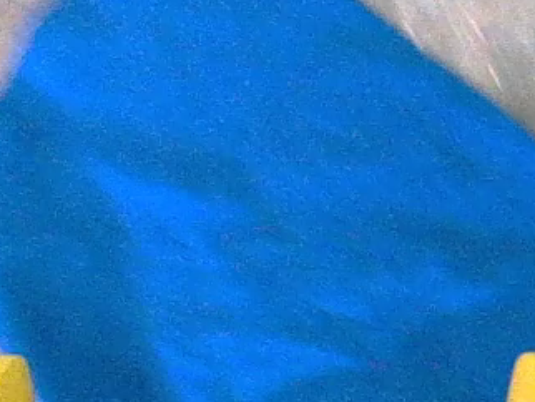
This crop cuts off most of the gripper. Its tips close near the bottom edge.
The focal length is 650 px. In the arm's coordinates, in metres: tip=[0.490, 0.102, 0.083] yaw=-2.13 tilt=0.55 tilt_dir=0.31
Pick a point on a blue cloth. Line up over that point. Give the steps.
Blue cloth: pixel (269, 254)
Spot straight below the gripper: (397, 251)
Offset right in the image ≈ -0.034 m
Offset up in the image ≈ -0.005 m
Image right, in the arm's axes = (cos(yaw), sin(yaw)) = (cos(-2.13), sin(-2.13)) = (-0.531, -0.848)
Image up, in the arm's axes = (-sin(yaw), cos(yaw)) = (0.848, -0.531)
Move = offset right × image right + offset up × image up = -0.034 × (-0.531, -0.848) + (-0.005) × (0.848, -0.531) = (0.014, 0.031) m
Goal = tip + move = (0.490, 0.102) + (0.014, 0.031) = (0.504, 0.133) m
Distance to move = √(0.014² + 0.031²) = 0.034 m
Lined up before moving (within 0.02 m)? 0.034 ≥ 0.02, so no
